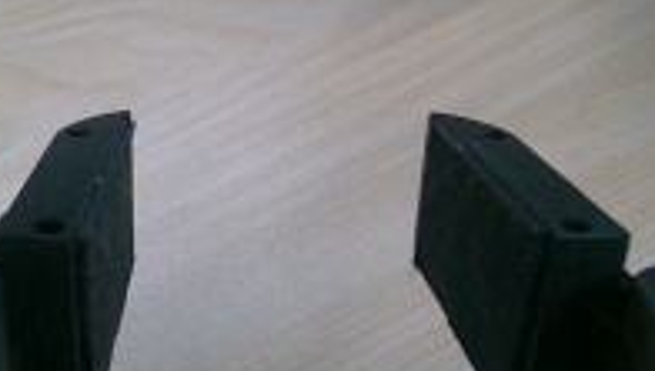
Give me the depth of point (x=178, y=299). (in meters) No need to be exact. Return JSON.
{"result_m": 0.15}
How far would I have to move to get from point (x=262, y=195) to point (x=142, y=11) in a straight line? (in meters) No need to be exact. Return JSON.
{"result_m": 0.06}
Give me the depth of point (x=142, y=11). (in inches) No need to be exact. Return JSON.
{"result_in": 7}
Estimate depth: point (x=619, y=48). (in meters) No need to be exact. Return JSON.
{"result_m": 0.21}
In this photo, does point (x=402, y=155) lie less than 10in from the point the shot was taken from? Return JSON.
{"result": true}
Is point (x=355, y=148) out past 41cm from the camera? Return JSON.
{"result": false}
